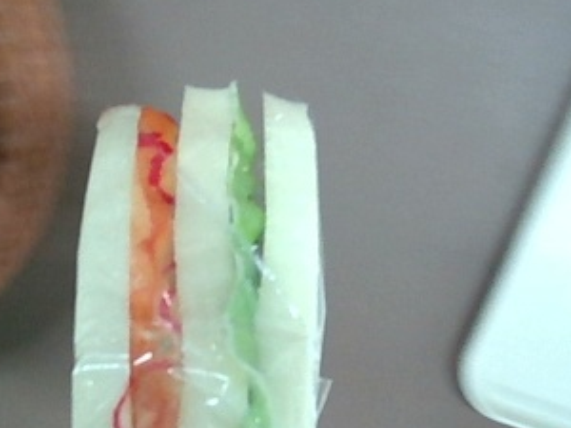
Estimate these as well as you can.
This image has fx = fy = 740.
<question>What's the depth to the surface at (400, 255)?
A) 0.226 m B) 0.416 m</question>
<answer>B</answer>
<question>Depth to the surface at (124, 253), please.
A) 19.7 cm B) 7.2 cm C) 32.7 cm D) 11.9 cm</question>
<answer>D</answer>
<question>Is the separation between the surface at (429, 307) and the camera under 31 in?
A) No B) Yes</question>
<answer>B</answer>
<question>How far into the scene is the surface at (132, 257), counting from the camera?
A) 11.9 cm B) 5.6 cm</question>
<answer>A</answer>
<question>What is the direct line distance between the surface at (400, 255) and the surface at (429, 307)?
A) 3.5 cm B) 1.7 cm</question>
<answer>A</answer>
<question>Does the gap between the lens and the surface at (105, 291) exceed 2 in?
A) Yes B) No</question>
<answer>A</answer>
